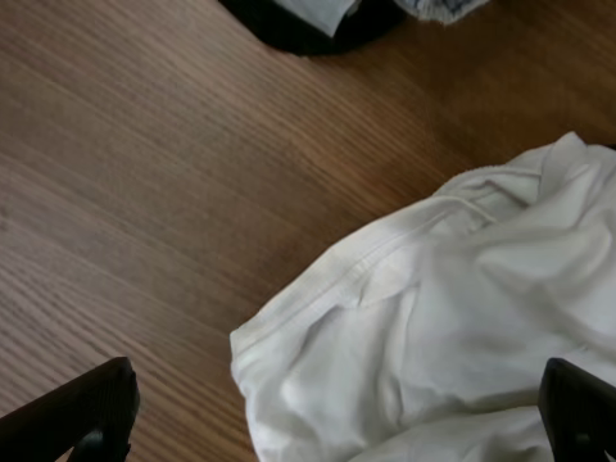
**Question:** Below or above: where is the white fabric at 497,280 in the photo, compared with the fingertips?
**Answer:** Above.

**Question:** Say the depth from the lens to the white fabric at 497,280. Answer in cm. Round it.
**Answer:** 19 centimeters.

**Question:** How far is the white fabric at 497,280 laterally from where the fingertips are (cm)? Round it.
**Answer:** Right 7 centimeters.

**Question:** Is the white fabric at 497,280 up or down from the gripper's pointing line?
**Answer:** Down.

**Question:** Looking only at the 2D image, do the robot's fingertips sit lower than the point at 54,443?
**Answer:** No.

